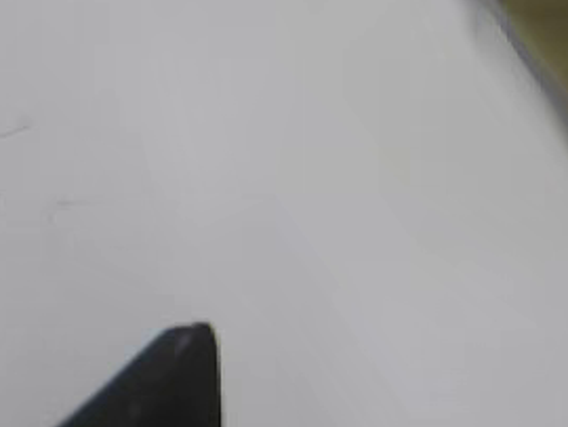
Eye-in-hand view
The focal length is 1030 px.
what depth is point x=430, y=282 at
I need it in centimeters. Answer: 38.6 centimeters
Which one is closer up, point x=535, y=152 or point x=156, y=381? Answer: point x=156, y=381
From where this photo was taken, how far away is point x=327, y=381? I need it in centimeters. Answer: 37.0 centimeters
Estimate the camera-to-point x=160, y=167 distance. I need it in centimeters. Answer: 42.8 centimeters
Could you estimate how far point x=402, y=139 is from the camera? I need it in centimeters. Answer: 42.1 centimeters
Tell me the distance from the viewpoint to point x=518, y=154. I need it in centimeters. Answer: 41.1 centimeters
